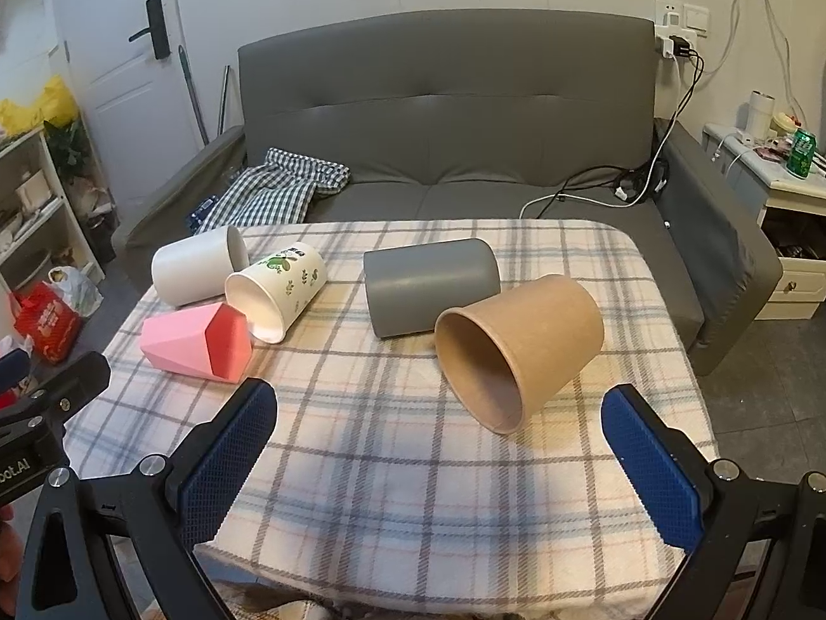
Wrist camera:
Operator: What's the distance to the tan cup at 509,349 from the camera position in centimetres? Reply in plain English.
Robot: It's about 20.2 cm away.
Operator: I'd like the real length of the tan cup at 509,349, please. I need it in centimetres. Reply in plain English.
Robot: close to 11.4 cm
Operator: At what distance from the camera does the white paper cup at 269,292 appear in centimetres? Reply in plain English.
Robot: It's roughly 28.7 cm from the lens.
